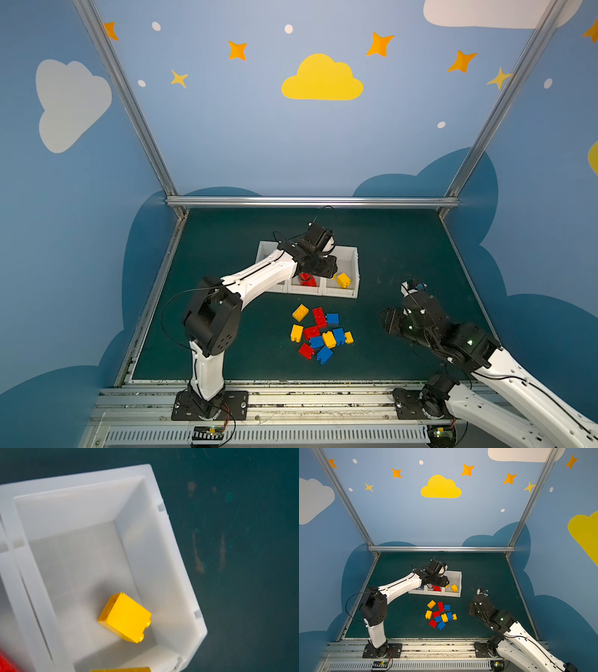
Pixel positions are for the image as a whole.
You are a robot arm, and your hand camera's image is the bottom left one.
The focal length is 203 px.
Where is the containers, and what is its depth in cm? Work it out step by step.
Location: (75, 481)
Opposite edges: (35, 599), (179, 550)
Apparent span = √((179 - 35)² + (599 - 550)²) = 152 px
Actual span ≈ 11.5 cm
Distance from the camera = focal length · actual span / apparent span = 203 · 11.5 / 152 = 15.4 cm
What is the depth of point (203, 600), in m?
0.27
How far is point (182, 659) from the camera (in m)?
0.20
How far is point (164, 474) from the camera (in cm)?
26.6
